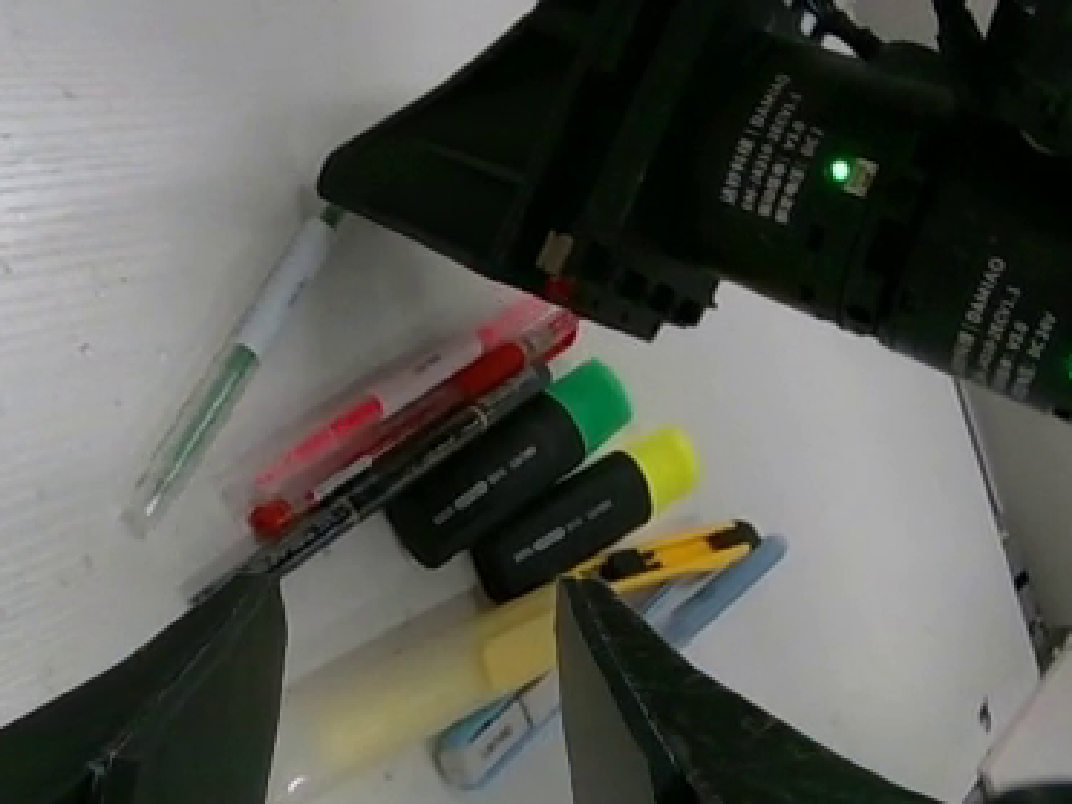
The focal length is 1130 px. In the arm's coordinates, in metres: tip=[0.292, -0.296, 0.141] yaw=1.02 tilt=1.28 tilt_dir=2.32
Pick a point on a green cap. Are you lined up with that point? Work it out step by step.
Green cap: at (589, 393)
Where the gripper would land if lowered vertically: (20, 678)
Gap right in the picture ≈ 0.171 m
Gap up in the picture ≈ 0.104 m
Picture right, in the arm's axes = (cos(yaw), sin(yaw)) = (cos(1.02), sin(1.02)) = (0.523, 0.852)
Picture up, in the arm's axes = (-sin(yaw), cos(yaw)) = (-0.852, 0.523)
Move = gap right · picture right + gap up · picture up = 0.171 · (0.523, 0.852) + 0.104 · (-0.852, 0.523) = (0.001, 0.200) m
New position = tip + move = (0.292, -0.296) + (0.001, 0.200) = (0.293, -0.096) m
Distance to move = √(0.001² + 0.200²) = 0.200 m
Lined up (within 0.02 m)? 0.200 ≥ 0.02, so no
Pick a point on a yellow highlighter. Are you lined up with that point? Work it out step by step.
Yellow highlighter: at (448, 661)
Where the gripper would land if lowered vertically: (20, 678)
Gap right in the picture ≈ 0.114 m
Gap up in the picture ≈ 0.013 m
Picture right, in the arm's axes = (cos(yaw), sin(yaw)) = (cos(1.02), sin(1.02)) = (0.523, 0.852)
Picture up, in the arm's axes = (-sin(yaw), cos(yaw)) = (-0.852, 0.523)
Move = gap right · picture right + gap up · picture up = 0.114 · (0.523, 0.852) + 0.013 · (-0.852, 0.523) = (0.049, 0.104) m
New position = tip + move = (0.292, -0.296) + (0.049, 0.104) = (0.341, -0.192) m
Distance to move = √(0.049² + 0.104²) = 0.115 m
Lined up (within 0.02 m)? 0.115 ≥ 0.02, so no
